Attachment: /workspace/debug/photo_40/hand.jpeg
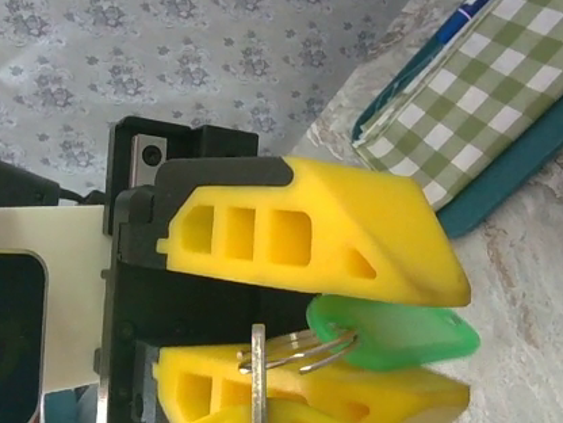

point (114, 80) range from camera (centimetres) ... 65.1
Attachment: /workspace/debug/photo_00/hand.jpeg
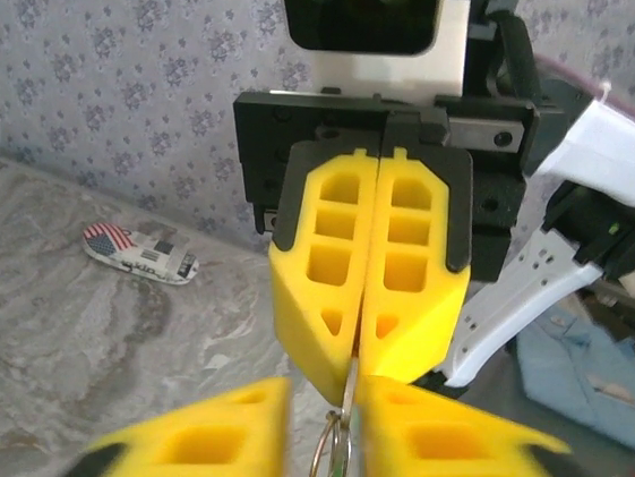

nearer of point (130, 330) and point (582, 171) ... point (582, 171)
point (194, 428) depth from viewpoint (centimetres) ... 7.1
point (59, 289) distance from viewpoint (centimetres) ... 57.3
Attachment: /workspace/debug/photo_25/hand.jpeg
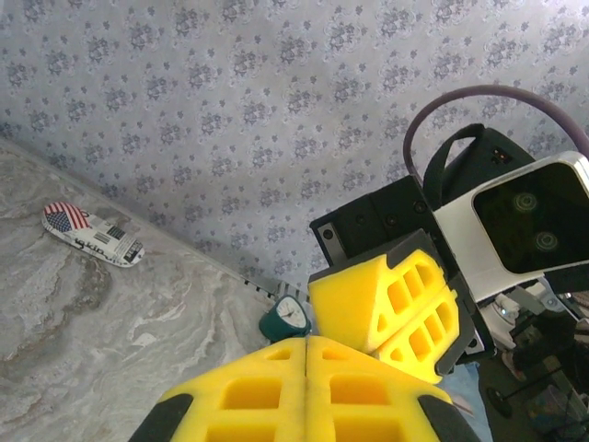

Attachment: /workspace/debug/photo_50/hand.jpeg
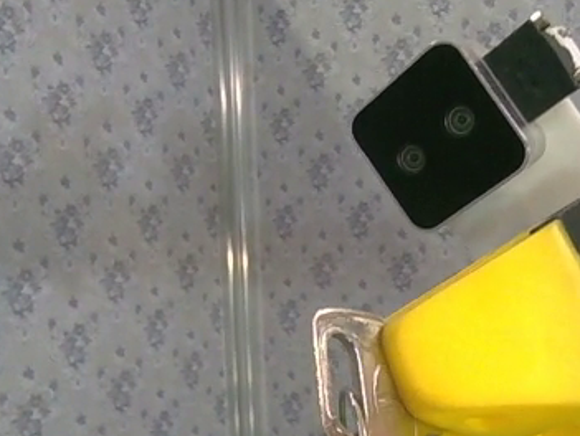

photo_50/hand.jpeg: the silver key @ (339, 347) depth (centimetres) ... 10.0
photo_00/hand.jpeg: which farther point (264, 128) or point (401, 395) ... point (264, 128)
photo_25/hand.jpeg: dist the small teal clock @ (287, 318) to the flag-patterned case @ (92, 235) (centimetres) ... 36.3
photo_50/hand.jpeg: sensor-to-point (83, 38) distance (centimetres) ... 75.7
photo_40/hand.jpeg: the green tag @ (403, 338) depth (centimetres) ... 10.8
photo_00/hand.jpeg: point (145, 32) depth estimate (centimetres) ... 66.2
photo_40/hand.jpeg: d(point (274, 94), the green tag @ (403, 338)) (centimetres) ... 67.3
